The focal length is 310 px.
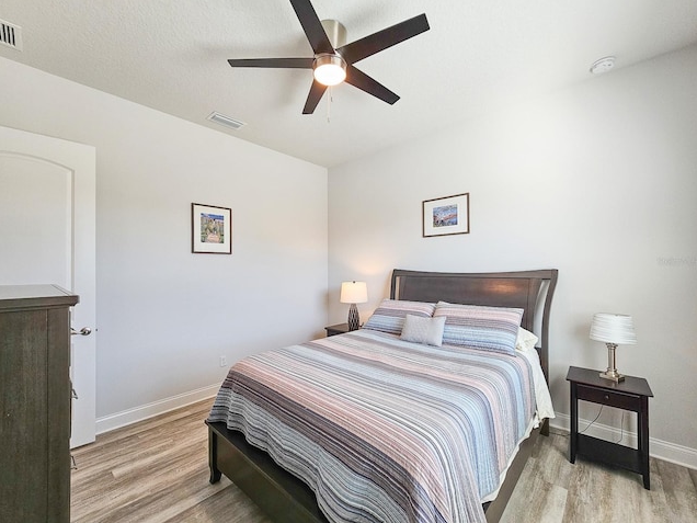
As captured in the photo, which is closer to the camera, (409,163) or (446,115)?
(446,115)

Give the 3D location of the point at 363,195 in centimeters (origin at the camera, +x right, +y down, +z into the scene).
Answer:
(19, -87, 412)

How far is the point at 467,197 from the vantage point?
3.18m

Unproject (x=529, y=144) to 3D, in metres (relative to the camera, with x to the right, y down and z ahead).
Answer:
(1.62, -1.05, 2.80)

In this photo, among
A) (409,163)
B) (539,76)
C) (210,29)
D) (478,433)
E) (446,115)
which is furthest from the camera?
(409,163)

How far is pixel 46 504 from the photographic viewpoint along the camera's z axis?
88cm

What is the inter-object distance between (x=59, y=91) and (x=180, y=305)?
196 cm

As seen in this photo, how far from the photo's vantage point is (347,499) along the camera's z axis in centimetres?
119

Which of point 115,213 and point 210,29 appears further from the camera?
point 115,213

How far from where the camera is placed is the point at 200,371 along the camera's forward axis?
3213 mm

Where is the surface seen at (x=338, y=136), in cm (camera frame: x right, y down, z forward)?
(-12, -140, 351)

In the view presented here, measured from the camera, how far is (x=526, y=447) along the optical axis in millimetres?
2023

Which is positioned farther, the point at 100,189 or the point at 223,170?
the point at 223,170

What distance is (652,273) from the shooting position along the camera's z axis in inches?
88.3

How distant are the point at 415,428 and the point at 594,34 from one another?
261 cm

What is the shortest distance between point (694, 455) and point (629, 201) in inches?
69.6

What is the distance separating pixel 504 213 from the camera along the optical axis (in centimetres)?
294

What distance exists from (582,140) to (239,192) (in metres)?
3.28

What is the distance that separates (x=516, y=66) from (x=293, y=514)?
3.11 meters

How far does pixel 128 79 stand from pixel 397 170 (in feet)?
8.77

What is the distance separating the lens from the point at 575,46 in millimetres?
2113

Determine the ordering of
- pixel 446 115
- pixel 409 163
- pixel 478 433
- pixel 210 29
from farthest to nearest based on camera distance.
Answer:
pixel 409 163
pixel 446 115
pixel 210 29
pixel 478 433

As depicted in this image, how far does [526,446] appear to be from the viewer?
202cm
